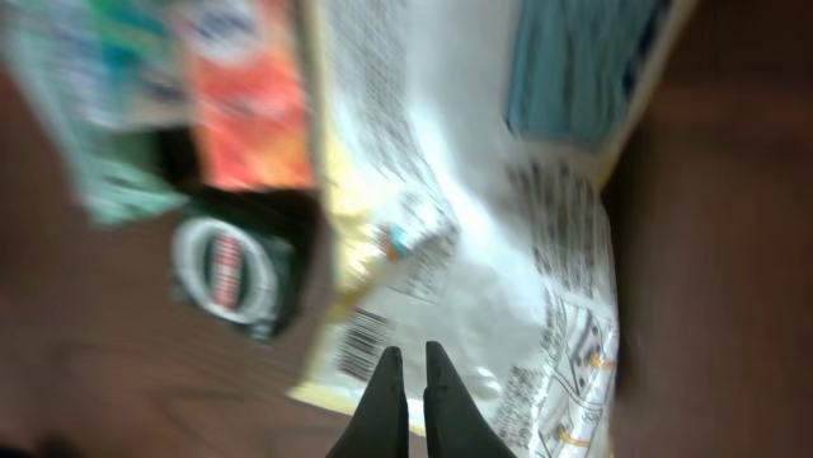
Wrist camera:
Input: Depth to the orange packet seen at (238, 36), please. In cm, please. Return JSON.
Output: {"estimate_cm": 14.8}
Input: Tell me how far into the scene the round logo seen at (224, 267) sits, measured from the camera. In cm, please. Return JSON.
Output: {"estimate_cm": 20.0}
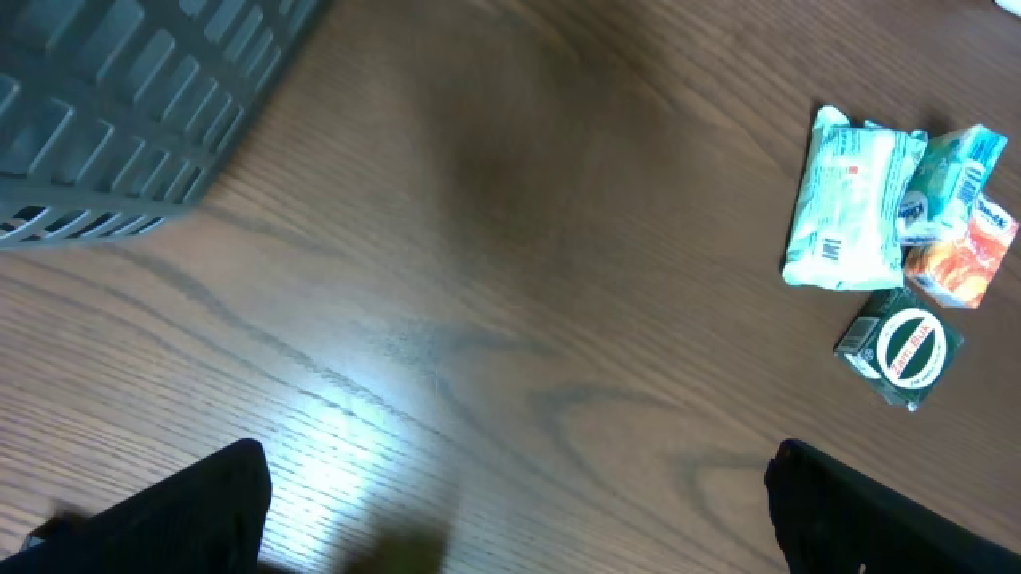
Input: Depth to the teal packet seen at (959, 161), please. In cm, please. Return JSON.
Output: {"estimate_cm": 33.0}
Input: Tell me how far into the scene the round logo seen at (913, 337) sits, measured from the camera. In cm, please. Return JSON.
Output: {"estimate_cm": 35.7}
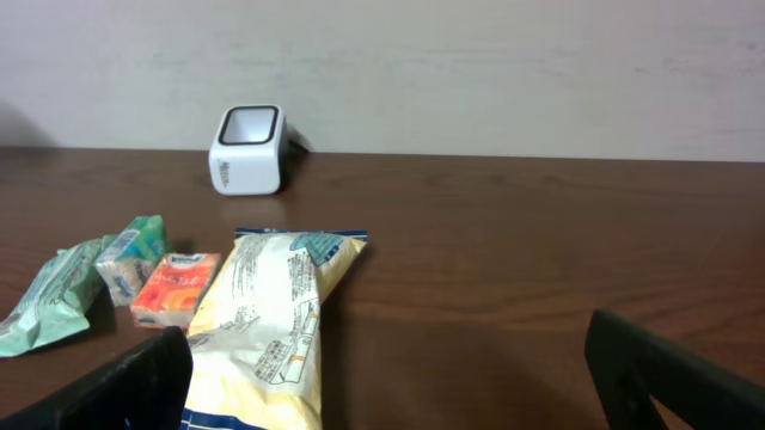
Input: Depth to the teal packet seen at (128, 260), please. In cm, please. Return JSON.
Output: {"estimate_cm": 32.3}
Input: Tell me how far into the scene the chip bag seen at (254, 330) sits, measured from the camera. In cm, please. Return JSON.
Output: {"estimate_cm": 26.2}
